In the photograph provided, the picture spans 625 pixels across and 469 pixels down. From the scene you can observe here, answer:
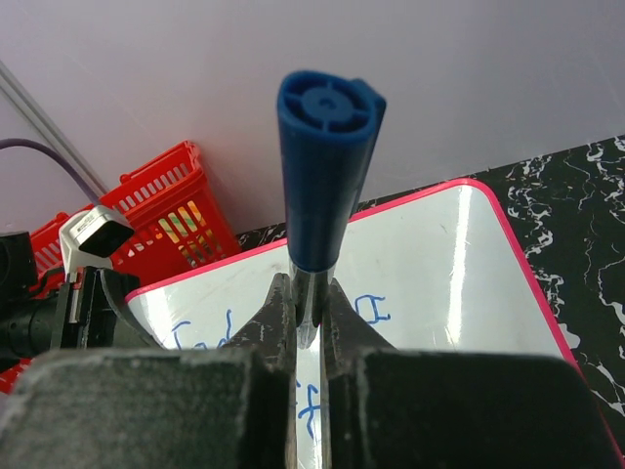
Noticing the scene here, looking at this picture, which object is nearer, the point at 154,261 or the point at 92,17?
the point at 154,261

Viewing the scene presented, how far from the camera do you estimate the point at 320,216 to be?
0.063 m

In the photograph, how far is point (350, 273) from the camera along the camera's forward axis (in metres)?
0.329

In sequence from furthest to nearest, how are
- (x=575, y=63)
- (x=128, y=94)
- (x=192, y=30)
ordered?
1. (x=128, y=94)
2. (x=192, y=30)
3. (x=575, y=63)

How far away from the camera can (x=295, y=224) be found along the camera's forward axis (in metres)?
0.068

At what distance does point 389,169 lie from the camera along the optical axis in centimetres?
70.0

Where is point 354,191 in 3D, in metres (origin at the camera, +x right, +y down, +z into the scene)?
(0.006, -0.007, 0.061)

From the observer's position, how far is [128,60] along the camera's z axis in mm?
691

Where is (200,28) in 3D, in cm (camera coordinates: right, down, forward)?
(-19.0, -34.5, 62.2)

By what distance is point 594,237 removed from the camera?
0.439 meters

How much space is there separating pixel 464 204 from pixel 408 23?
0.366 m

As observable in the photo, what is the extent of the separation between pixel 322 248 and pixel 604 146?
660 millimetres

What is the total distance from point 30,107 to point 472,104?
885 millimetres

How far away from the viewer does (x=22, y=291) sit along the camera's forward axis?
0.352m

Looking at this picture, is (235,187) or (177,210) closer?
(177,210)

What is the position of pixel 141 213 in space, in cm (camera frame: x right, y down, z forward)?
(-23.2, -3.3, 50.4)

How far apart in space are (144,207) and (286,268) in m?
0.270

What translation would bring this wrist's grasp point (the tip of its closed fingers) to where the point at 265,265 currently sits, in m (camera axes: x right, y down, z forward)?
(-0.044, 0.004, 0.194)

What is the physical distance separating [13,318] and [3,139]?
0.628 metres

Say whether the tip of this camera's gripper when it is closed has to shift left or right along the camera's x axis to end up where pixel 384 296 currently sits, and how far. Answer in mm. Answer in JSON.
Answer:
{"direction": "right", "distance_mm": 58}

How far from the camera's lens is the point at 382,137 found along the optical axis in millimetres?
665

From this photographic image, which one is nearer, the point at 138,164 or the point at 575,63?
the point at 575,63

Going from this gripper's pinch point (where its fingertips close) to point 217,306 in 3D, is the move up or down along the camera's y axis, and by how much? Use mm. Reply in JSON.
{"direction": "down", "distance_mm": 41}

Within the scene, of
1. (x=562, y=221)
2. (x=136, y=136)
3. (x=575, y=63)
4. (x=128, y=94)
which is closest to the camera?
(x=562, y=221)

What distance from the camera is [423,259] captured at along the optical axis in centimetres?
31.3

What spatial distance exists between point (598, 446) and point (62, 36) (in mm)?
912

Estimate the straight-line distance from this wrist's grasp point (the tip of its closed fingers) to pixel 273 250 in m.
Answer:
0.189
